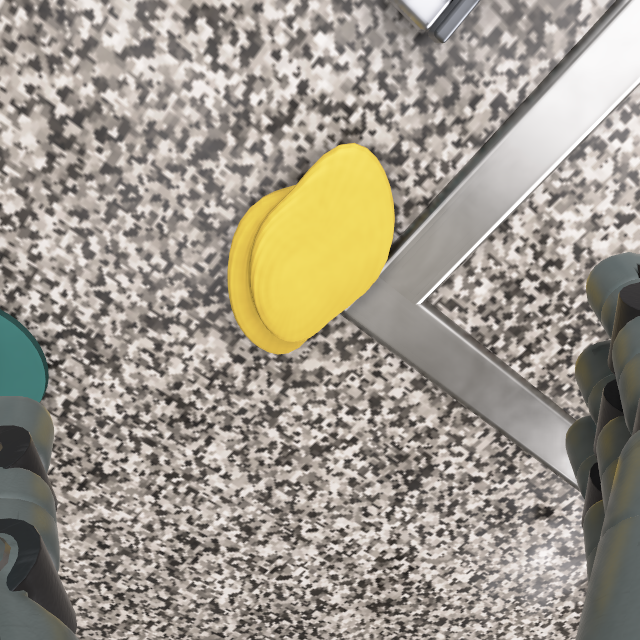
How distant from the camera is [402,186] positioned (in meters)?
0.305

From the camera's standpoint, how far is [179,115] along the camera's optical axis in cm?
28.5

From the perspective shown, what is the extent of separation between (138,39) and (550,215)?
0.233 meters

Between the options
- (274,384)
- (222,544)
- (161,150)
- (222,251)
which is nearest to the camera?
(161,150)

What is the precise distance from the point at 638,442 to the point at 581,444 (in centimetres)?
6.2

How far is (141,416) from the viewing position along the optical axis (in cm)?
36.8

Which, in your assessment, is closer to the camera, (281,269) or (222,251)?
(281,269)

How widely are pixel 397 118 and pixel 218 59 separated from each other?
0.093 m

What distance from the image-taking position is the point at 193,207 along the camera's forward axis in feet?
1.007

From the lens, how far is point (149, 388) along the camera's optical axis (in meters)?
0.358

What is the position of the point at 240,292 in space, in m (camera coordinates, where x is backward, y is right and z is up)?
(-0.311, -0.044, 0.015)

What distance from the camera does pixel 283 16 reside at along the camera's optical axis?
0.876ft

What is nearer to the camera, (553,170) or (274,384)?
(553,170)

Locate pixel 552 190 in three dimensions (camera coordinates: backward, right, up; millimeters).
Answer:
(-309, 127, 71)

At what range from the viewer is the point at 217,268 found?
0.323m

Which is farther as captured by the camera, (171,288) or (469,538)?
(469,538)

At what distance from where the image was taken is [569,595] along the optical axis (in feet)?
1.512

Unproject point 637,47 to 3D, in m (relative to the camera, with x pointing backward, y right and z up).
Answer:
(-0.273, 0.154, 0.132)

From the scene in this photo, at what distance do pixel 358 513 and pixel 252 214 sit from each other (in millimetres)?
237

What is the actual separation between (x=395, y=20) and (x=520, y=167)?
0.098 meters

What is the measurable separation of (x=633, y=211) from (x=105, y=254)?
297mm

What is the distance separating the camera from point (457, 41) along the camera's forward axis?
27.4 cm

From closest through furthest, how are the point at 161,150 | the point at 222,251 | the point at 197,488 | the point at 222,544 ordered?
the point at 161,150
the point at 222,251
the point at 197,488
the point at 222,544
